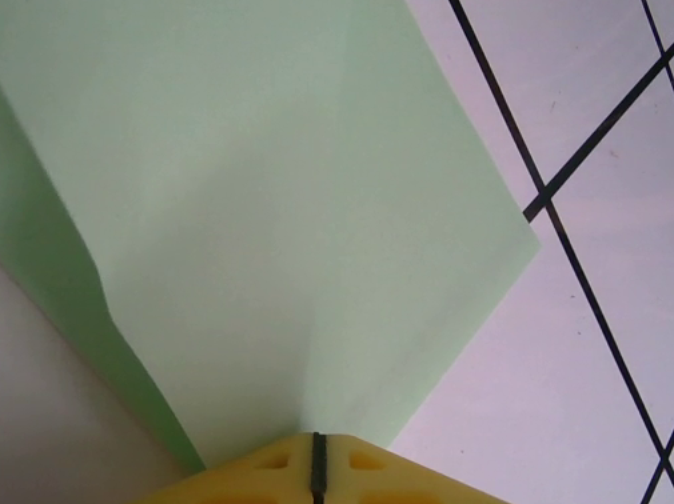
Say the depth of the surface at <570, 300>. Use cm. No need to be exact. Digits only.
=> 15
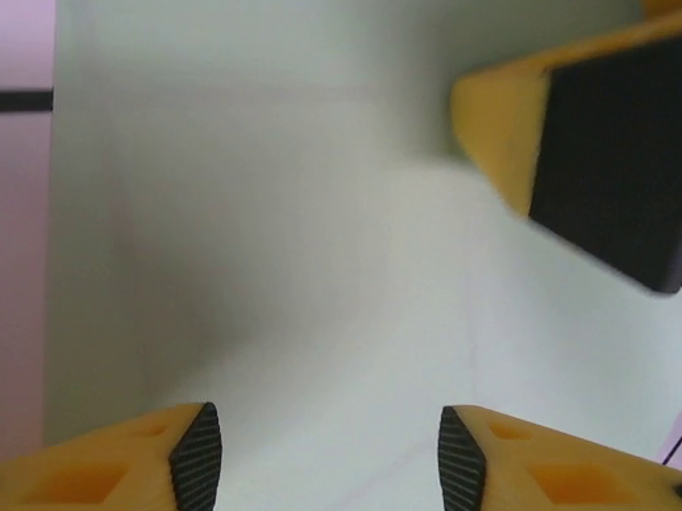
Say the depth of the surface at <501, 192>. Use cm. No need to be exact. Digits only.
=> 13
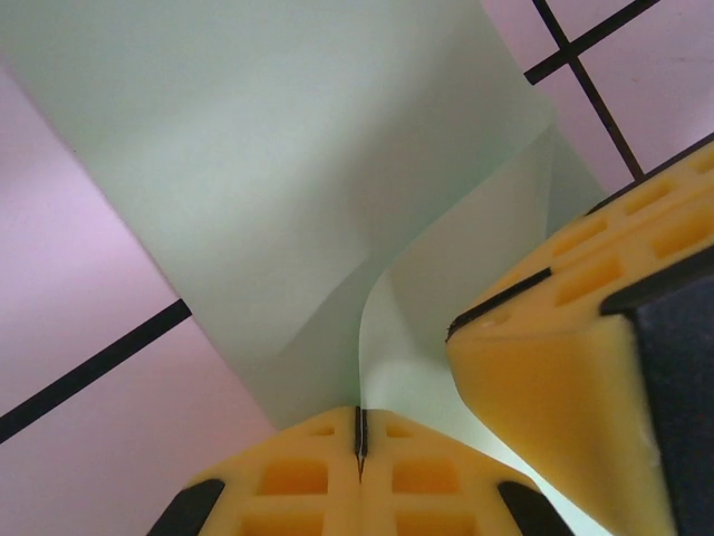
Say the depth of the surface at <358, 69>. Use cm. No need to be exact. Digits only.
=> 10
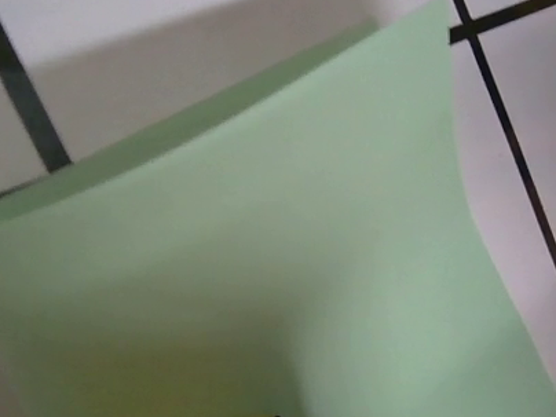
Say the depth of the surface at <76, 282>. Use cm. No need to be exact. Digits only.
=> 8
